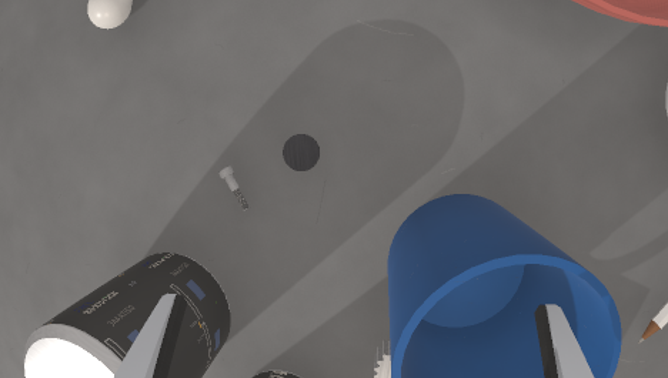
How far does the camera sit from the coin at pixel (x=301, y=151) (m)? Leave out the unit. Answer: 0.227
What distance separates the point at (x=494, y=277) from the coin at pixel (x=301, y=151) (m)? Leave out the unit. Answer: 0.127
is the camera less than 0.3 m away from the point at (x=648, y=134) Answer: Yes
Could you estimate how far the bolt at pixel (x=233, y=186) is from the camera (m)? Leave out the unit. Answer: 0.230
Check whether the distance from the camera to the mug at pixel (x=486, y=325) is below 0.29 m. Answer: Yes
